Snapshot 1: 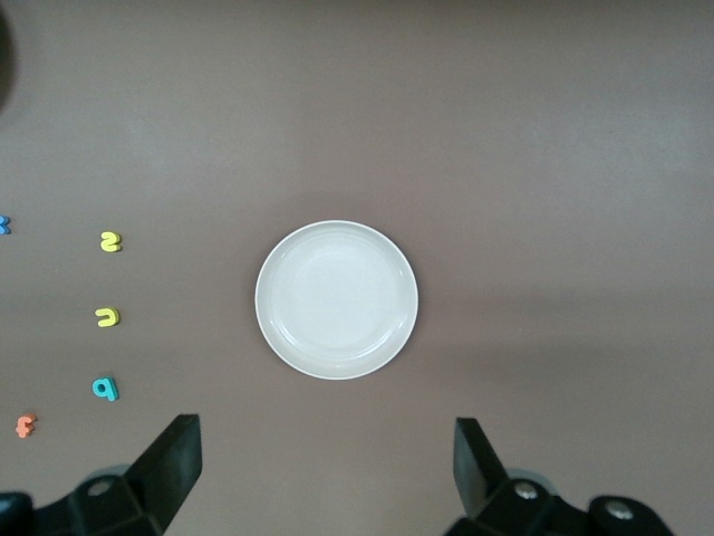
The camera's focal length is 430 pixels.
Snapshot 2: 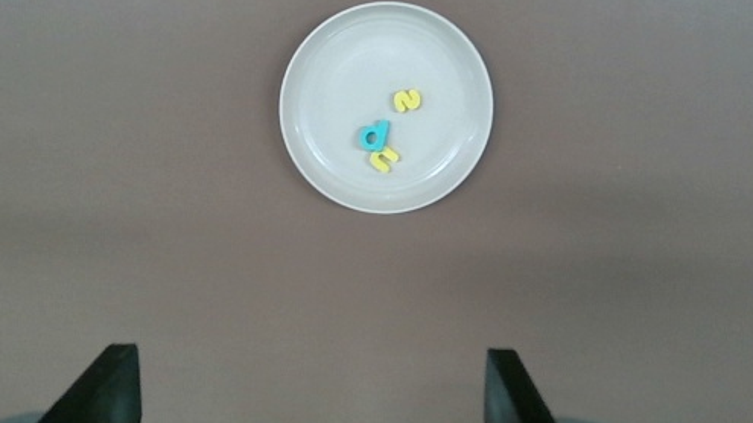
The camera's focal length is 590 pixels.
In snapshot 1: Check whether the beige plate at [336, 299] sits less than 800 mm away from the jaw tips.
Yes
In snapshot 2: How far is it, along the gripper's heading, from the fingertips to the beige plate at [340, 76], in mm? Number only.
408
